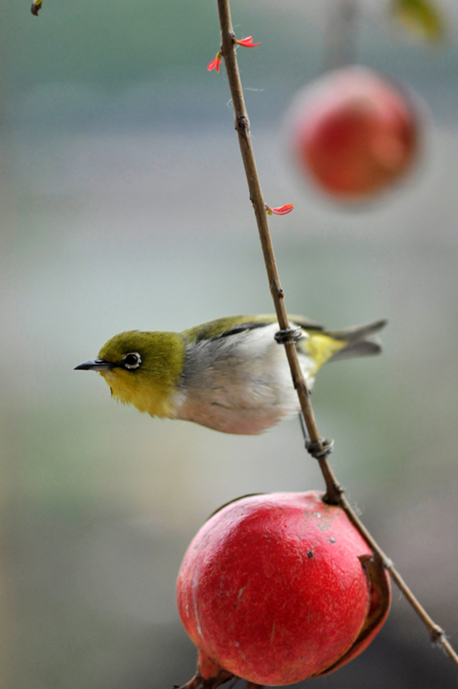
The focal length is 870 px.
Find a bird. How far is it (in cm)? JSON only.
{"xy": [222, 369], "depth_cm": 30.4}
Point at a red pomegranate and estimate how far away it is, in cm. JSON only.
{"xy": [354, 133], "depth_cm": 40.4}
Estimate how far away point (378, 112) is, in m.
0.405
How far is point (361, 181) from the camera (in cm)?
42.6
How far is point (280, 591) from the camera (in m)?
0.242
